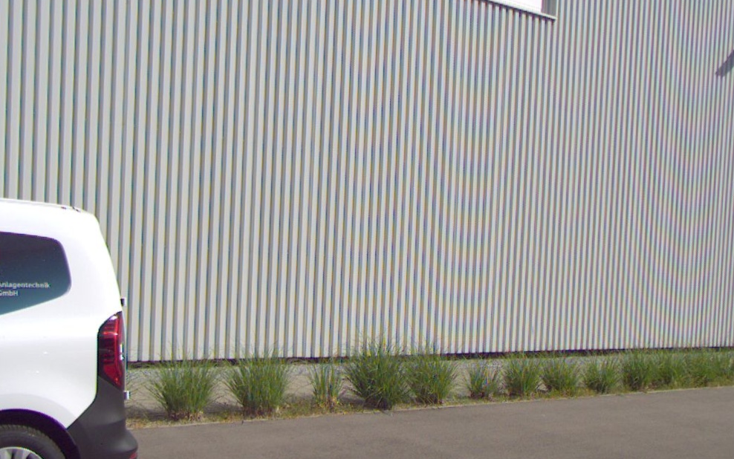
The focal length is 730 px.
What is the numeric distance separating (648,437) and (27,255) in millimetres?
6037

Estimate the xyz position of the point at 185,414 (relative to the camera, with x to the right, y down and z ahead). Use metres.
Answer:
(-1.70, 1.65, 6.58)

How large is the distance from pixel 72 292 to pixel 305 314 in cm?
648

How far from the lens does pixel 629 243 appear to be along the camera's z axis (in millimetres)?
14491

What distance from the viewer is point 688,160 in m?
15.6

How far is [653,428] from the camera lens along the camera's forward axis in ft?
25.3

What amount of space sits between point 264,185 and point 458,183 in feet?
11.6

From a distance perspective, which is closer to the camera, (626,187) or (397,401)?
(397,401)

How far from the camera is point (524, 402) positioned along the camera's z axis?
8574mm

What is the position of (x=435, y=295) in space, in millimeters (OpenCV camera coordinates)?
(1055, 1009, 11677)

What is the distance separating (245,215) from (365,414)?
11.4ft

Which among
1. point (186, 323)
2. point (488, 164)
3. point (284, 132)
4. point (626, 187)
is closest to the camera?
point (186, 323)

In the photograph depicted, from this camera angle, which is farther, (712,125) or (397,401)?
(712,125)

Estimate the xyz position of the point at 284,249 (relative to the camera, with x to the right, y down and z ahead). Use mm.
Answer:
(-1152, 274, 10081)

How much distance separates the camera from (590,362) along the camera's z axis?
10215 millimetres

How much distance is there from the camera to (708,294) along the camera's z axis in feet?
52.5

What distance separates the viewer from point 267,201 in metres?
9.90

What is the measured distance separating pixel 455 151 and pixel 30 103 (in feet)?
21.0

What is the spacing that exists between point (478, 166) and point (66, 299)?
910 cm

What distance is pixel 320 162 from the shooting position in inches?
408

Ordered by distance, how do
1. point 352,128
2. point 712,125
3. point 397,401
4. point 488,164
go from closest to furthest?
point 397,401 < point 352,128 < point 488,164 < point 712,125

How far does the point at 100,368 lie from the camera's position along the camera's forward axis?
3.77 m

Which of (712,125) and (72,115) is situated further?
(712,125)
